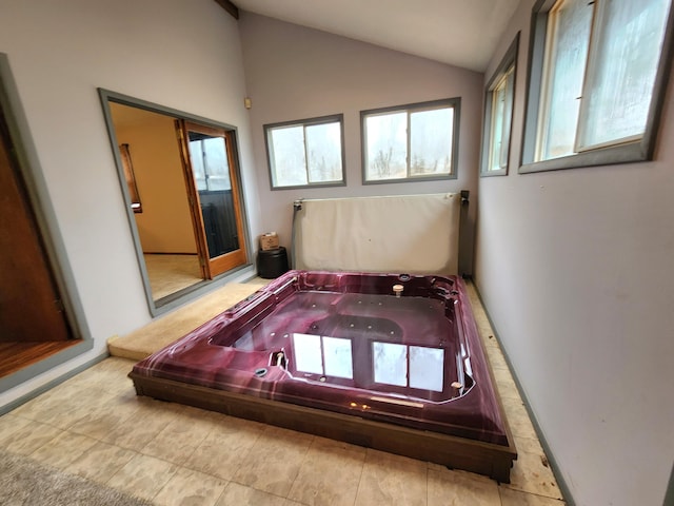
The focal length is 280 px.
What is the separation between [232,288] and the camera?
354 centimetres

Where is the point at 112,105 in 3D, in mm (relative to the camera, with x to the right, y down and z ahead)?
(-2944, -1924, 3666)

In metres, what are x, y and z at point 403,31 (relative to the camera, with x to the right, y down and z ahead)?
(0.65, -2.17, 2.74)

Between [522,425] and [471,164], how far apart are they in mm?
2900

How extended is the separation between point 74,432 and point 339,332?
1787 mm

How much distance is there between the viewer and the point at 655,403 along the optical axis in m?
0.67

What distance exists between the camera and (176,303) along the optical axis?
9.78ft

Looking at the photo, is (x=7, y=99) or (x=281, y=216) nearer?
(x=7, y=99)

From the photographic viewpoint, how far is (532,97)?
5.56 ft

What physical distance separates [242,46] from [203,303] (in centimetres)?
355

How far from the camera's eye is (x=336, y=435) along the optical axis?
4.58 ft

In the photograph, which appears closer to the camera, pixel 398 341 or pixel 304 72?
pixel 398 341

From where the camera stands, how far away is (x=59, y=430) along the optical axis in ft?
5.15

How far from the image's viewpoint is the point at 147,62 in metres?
2.65

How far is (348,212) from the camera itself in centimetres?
372

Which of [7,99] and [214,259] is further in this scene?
[214,259]

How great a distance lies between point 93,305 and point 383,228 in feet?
9.73

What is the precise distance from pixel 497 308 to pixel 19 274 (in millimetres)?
3679

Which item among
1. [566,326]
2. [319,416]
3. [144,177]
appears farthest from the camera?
[144,177]

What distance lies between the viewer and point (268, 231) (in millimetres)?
4488

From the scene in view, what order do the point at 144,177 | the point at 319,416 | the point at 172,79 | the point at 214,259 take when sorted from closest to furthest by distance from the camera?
the point at 319,416 < the point at 172,79 < the point at 214,259 < the point at 144,177

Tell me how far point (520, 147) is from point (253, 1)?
11.8 ft

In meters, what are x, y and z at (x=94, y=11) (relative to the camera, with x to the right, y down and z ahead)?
(-1.92, -1.91, 2.21)
